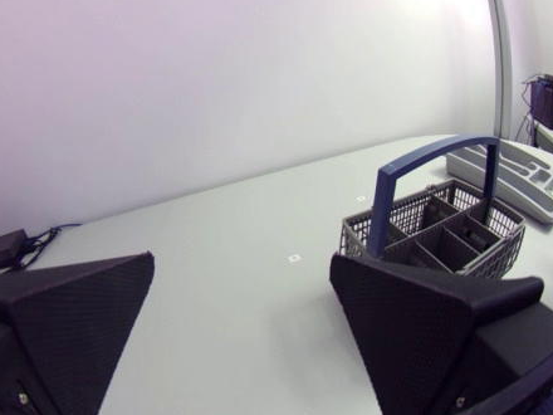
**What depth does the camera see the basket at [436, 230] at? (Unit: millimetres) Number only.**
325

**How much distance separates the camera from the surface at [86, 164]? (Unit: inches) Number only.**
24.7

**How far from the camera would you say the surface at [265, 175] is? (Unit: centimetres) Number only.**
80.4

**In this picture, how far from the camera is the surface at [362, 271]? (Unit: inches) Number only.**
3.4

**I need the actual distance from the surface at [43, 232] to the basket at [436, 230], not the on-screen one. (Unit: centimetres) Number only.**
95.8

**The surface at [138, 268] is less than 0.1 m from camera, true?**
yes

